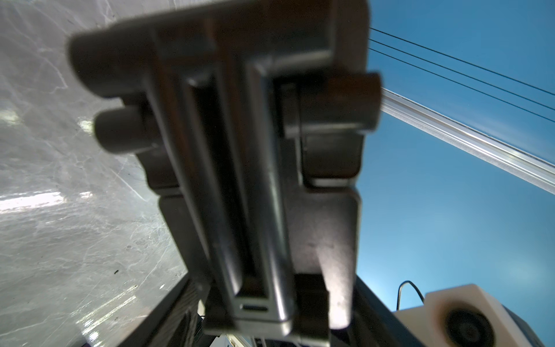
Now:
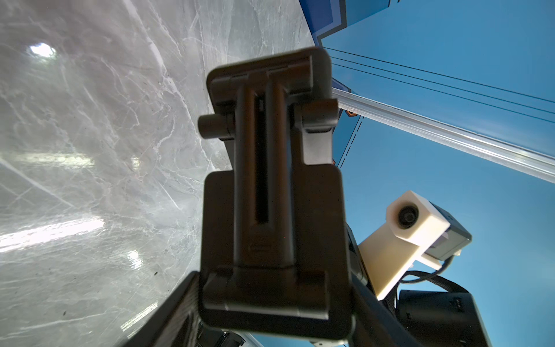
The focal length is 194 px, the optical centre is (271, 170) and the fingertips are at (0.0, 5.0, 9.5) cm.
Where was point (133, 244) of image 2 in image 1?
[79, 244]
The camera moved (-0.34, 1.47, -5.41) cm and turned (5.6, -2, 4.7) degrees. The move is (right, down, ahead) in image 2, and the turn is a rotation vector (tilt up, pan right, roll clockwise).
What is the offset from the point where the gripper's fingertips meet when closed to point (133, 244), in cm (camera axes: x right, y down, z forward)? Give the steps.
Same point in image 1: (79, 244)
Lens distortion: small
With the camera's turn undone = (79, 244) rotated by (-5.6, 2, -4.7) degrees = (91, 279)
Disparity in x = 91 - 133 = -42 px
Pixels from centre = 91 - 271 = -180 px
Depth = (focal length × move right - pixels from centre × move ahead) / disparity = (194 × (-0.34) - (-180) × (-5.41)) / (-42) = (-65.96 - 973.8) / (-42) = -1039.76 / (-42) = 24.8 cm
Right of the camera ≈ -17.5 cm
Down from the camera ≈ 8.8 cm
Offset = (right, down, depth) - fingertips = (-17.5, 8.8, 24.8) - (0.0, 5.0, 9.5) = (-17.5, 3.8, 15.3) cm
Between the fingers? no
